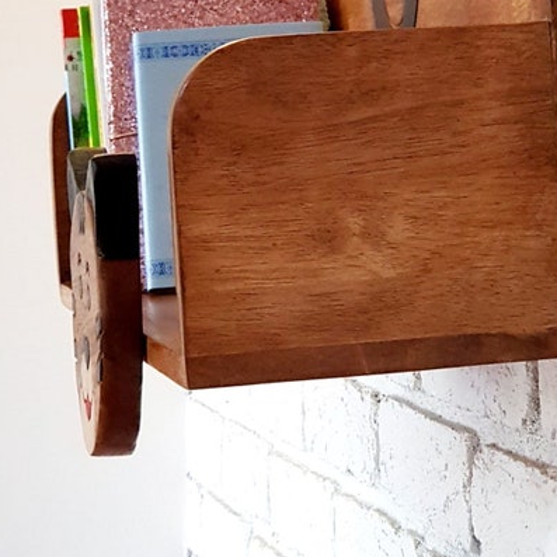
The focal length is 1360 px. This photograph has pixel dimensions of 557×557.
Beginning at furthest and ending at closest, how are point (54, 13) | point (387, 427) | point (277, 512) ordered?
point (54, 13) → point (277, 512) → point (387, 427)

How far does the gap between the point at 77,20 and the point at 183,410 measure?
2.18ft

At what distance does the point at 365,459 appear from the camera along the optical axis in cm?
102

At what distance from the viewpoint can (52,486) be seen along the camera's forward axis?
1.47 m

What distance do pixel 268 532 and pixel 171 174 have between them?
694mm

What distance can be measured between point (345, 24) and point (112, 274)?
28cm

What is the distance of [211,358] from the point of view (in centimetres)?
62

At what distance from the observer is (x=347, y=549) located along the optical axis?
1.05 meters

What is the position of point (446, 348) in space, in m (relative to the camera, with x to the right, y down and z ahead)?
(0.08, 0.03, 0.66)

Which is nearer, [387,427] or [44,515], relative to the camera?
[387,427]

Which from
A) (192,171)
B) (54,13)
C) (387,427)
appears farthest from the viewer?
(54,13)

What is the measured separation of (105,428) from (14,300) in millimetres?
762

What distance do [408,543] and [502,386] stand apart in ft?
0.60

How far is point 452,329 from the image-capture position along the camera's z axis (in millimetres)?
653

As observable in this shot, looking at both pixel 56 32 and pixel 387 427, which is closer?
pixel 387 427

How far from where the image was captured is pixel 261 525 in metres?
1.26

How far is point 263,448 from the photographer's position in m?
1.25

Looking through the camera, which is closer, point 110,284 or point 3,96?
point 110,284

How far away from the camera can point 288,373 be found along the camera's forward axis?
24.8 inches

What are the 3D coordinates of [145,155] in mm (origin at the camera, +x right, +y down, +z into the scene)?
(-72, -66, 726)

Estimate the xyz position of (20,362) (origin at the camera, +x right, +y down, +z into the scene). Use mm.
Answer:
(-274, 89, 1450)

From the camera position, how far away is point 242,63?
2.00 feet

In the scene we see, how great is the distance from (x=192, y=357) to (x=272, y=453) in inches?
24.7
